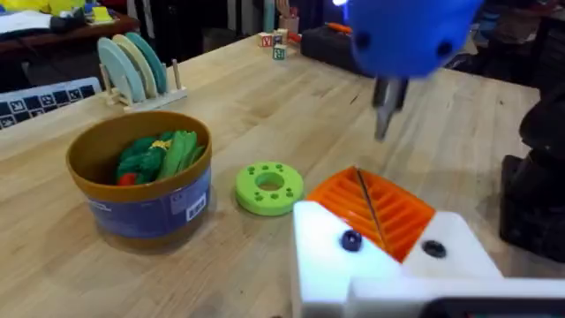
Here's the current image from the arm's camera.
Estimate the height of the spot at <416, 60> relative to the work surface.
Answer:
10.0 inches
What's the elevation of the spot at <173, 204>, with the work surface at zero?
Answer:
2.7 inches
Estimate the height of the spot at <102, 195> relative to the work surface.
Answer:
3.5 inches
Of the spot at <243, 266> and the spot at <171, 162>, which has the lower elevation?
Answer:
The spot at <243, 266>
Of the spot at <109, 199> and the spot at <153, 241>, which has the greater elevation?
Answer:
The spot at <109, 199>
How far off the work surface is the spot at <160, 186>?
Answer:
3.7 inches
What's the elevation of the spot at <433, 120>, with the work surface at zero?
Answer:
0.0 inches
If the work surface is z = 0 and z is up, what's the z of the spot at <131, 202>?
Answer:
3.3 inches
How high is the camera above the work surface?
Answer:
11.3 inches
